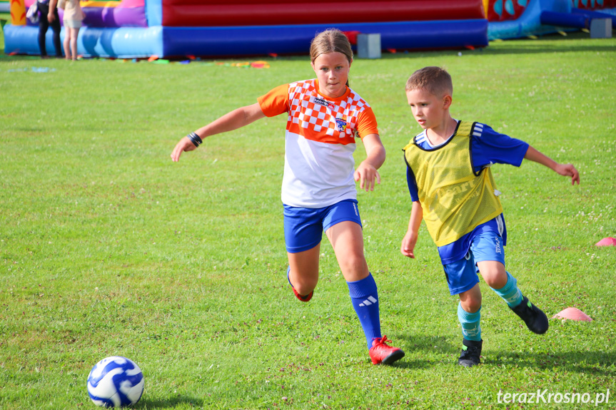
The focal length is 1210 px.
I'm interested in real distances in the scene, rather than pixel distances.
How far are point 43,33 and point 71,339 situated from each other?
35.0 m

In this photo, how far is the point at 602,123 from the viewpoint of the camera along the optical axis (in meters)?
22.5

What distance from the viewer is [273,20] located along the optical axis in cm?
4069

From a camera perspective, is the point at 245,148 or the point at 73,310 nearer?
the point at 73,310

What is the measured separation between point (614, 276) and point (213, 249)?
13.6ft

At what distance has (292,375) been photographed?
7.92 meters

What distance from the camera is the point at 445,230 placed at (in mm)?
8008

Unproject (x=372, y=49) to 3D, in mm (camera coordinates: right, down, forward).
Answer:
(2143, -5190, 40375)

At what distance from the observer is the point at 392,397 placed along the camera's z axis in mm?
7328

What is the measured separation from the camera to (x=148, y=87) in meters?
31.0

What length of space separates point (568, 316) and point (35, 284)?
4.67 metres

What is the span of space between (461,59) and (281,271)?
2873cm

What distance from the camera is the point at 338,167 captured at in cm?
886

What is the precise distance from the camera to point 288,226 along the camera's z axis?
30.2ft

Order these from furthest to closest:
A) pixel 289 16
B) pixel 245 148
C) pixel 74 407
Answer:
1. pixel 289 16
2. pixel 245 148
3. pixel 74 407

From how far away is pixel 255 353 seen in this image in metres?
8.54

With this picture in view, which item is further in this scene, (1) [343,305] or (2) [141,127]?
(2) [141,127]

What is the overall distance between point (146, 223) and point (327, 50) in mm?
6244

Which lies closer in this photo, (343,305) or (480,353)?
(480,353)

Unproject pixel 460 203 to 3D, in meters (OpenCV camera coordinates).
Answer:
(1.00, -0.01, 7.95)

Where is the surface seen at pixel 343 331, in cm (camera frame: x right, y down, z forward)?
(27, 96, 913)

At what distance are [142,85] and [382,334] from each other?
2311 centimetres

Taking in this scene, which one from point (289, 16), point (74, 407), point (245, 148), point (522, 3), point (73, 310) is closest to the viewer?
point (74, 407)
